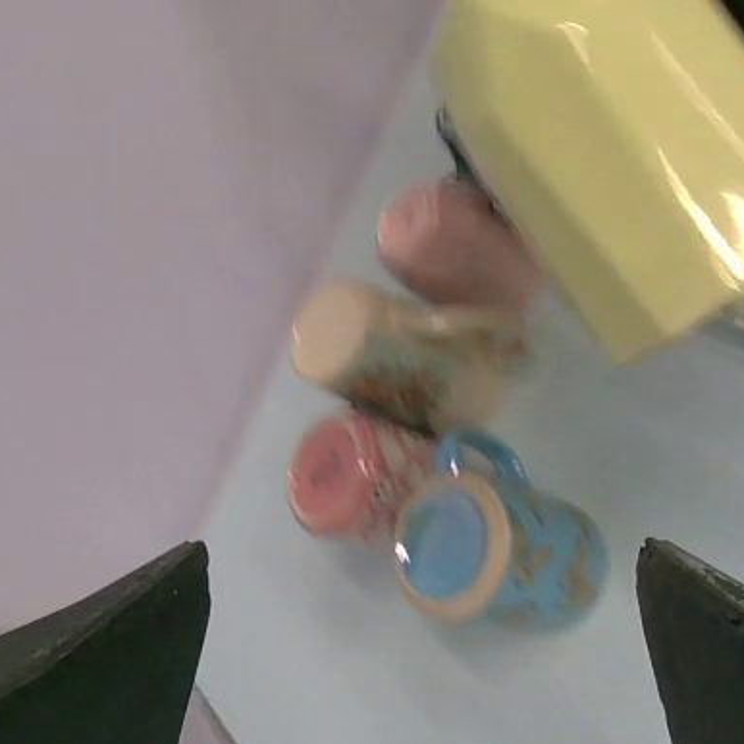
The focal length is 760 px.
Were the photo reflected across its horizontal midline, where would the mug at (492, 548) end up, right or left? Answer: right
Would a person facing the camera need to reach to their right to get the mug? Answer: no
